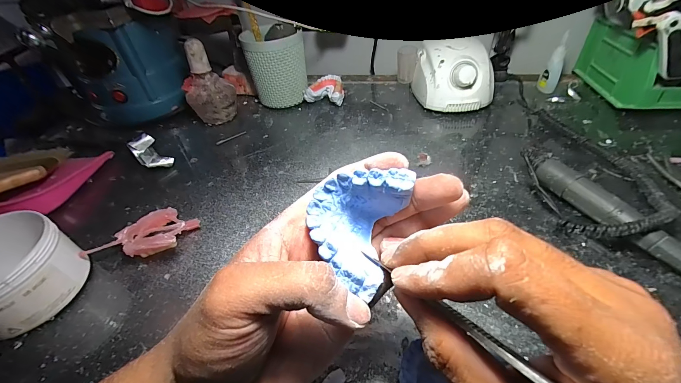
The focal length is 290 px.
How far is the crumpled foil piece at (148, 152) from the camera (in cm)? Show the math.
Edge pixels: (138, 136), (170, 167)
True span ≈ 6.1 cm
Apparent span = √((170 - 138)² + (167 - 136)²) = 45 px
Depth = focal length × true span / apparent span = 290 × 6.1 / 45 = 39.3 cm
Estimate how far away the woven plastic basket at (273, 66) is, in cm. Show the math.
Edge pixels: (273, 24), (273, 108)
True span ≈ 13.8 cm
Apparent span = 108 - 24 = 84 px
Depth = focal length × true span / apparent span = 290 × 13.8 / 84 = 47.6 cm
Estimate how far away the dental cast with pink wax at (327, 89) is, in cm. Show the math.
Edge pixels: (303, 93), (344, 93)
True span ≈ 6.9 cm
Apparent span = 344 - 303 = 41 px
Depth = focal length × true span / apparent span = 290 × 6.9 / 41 = 48.8 cm
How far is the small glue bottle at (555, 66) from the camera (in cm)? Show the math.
Edge pixels: (569, 31), (541, 92)
True span ≈ 10.2 cm
Apparent span = √((569 - 541)² + (92 - 31)²) = 67 px
Depth = focal length × true span / apparent span = 290 × 10.2 / 67 = 44.1 cm
